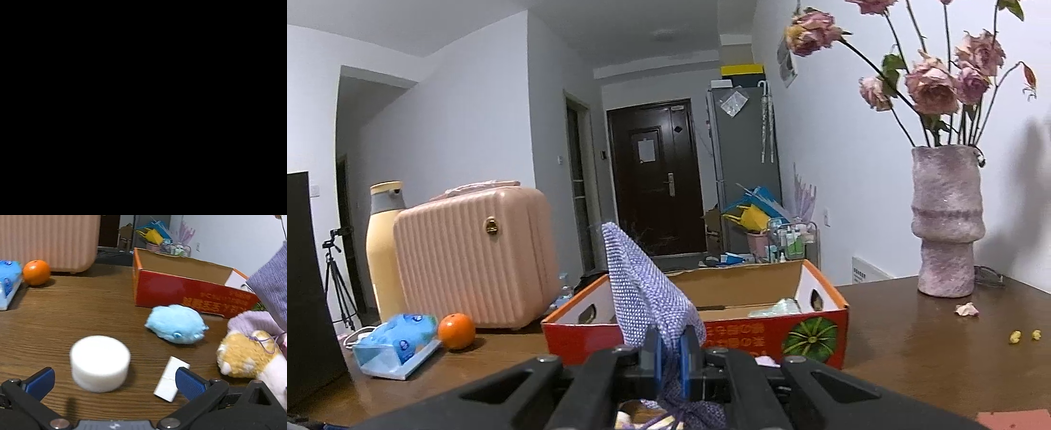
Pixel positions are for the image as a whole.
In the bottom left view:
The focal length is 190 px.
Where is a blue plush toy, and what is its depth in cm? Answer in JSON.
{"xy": [177, 324], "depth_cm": 24.6}
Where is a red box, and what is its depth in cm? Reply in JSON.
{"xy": [180, 287], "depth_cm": 31.7}
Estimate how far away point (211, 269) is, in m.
0.506
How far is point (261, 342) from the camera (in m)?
0.188
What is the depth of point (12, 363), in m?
0.197
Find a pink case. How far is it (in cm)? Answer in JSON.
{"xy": [43, 227], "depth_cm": 37.5}
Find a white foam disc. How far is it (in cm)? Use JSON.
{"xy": [100, 362], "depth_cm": 17.4}
